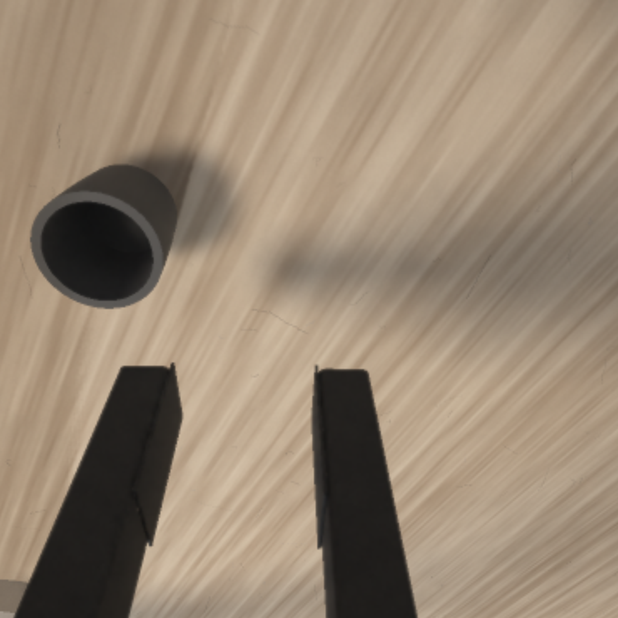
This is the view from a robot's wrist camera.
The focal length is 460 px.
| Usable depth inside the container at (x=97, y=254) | 1.3 in |
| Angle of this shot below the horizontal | 58° |
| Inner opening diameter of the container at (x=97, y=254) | 1.3 in |
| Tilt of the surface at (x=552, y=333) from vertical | 90° |
